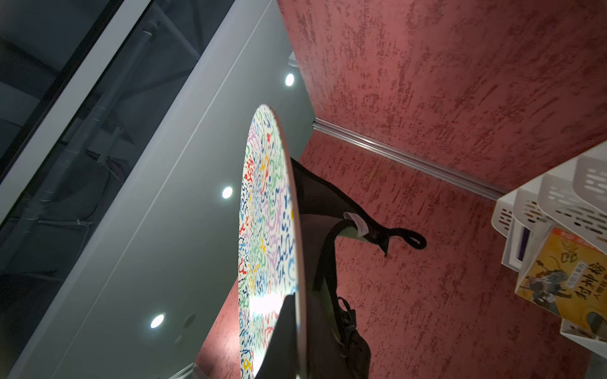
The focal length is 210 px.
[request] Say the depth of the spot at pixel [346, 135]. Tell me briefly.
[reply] Close to 866 millimeters.
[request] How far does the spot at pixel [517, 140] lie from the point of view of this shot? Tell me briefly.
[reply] The camera is 485 millimeters from the spot at pixel [517, 140].
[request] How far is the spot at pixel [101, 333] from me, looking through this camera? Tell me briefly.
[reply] I'd estimate 1690 millimeters.
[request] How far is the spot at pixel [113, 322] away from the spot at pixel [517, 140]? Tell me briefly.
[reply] approx 2644 millimeters
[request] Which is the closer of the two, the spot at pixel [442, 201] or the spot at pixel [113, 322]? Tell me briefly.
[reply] The spot at pixel [442, 201] is in front.
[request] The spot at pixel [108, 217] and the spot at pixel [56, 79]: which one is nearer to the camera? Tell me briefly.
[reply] I'd say the spot at pixel [56, 79].
